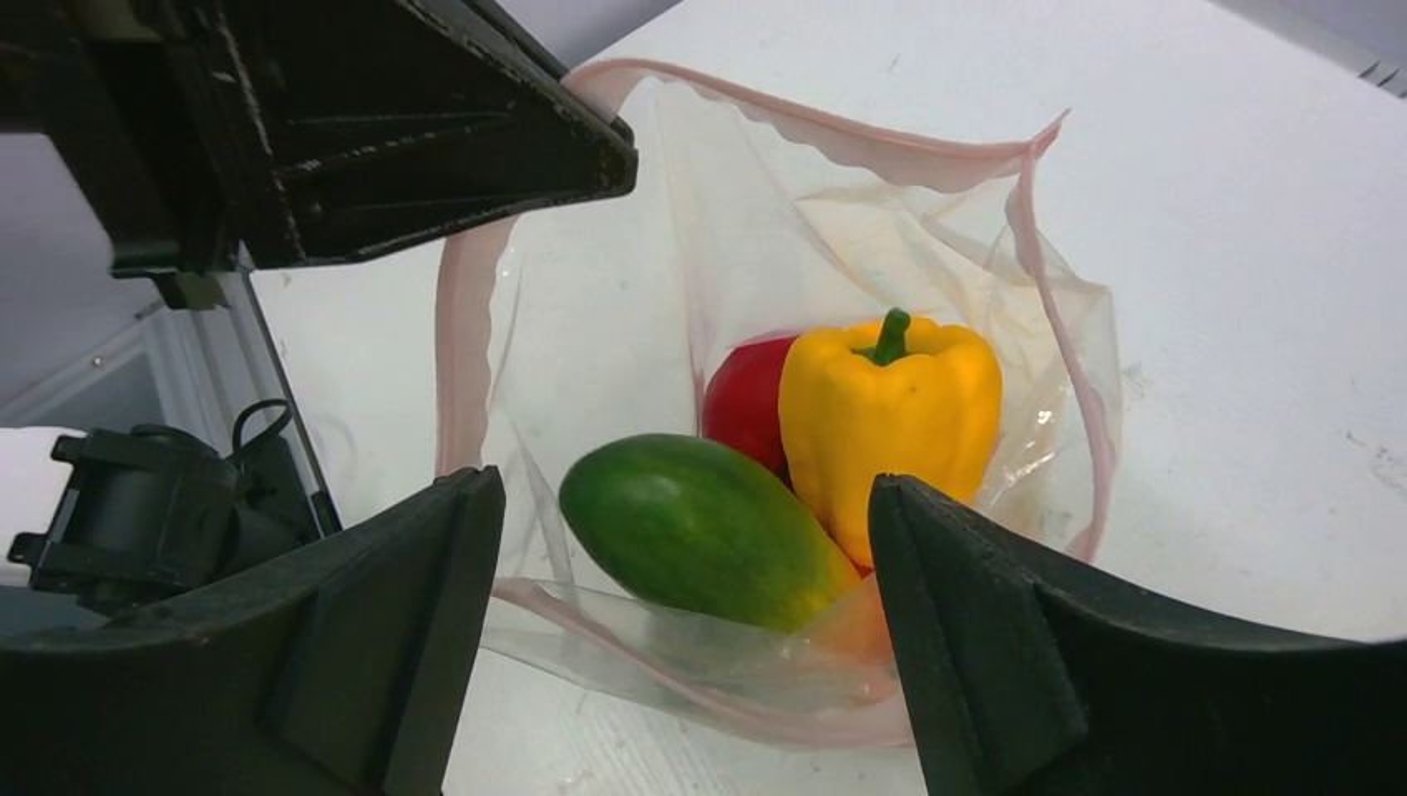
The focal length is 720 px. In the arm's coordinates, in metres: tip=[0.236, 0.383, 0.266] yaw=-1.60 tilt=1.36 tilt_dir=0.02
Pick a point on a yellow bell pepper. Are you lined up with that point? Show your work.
Yellow bell pepper: at (891, 382)
Spot straight below the gripper: (735, 565)
Gap right in the picture ≈ 0.050 m
Gap up in the picture ≈ 0.054 m
Picture right, in the arm's axes = (cos(yaw), sin(yaw)) = (cos(-1.60), sin(-1.60)) = (-0.029, -1.000)
Picture up, in the arm's axes = (-sin(yaw), cos(yaw)) = (1.000, -0.029)
Move = gap right · picture right + gap up · picture up = 0.050 · (-0.029, -1.000) + 0.054 · (1.000, -0.029) = (0.053, -0.052) m
New position = tip + move = (0.236, 0.383) + (0.053, -0.052) = (0.289, 0.331) m
Distance to move = √(0.053² + (-0.052)²) = 0.074 m
Lined up (within 0.02 m)? 0.074 ≥ 0.02, so no
